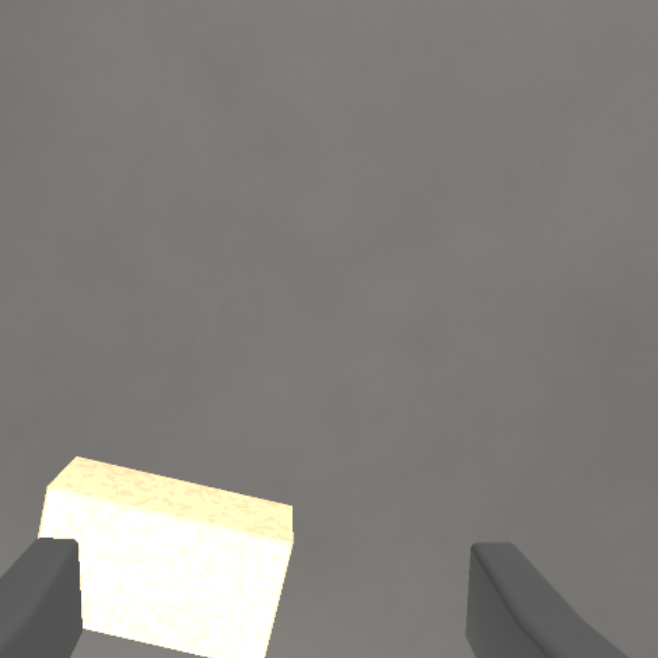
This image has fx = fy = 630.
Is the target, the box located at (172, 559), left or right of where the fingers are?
I'd say left.
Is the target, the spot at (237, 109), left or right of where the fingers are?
I'd say left.
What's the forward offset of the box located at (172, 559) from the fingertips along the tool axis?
Approx. 38mm.
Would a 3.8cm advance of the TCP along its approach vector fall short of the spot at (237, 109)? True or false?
true
